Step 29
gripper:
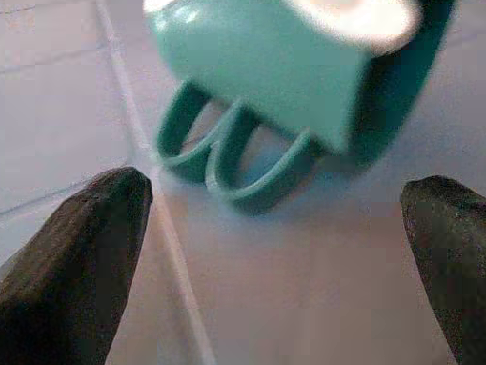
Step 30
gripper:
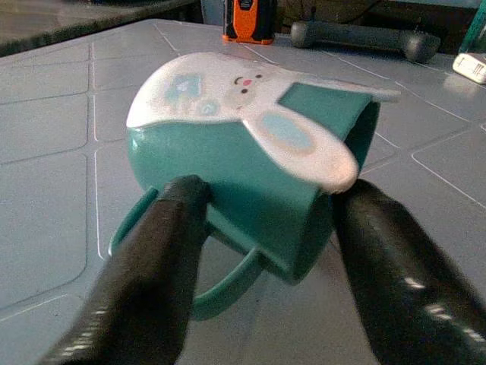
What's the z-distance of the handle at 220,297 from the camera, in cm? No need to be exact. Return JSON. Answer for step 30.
{"value_cm": 11}
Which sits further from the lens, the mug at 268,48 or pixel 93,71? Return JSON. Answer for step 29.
{"value": "pixel 93,71"}
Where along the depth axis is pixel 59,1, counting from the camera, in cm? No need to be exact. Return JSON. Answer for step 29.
{"value_cm": 27}
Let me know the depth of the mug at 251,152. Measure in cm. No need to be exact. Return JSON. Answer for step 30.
{"value_cm": 10}
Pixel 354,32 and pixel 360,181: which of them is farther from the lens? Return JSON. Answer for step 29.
{"value": "pixel 360,181"}
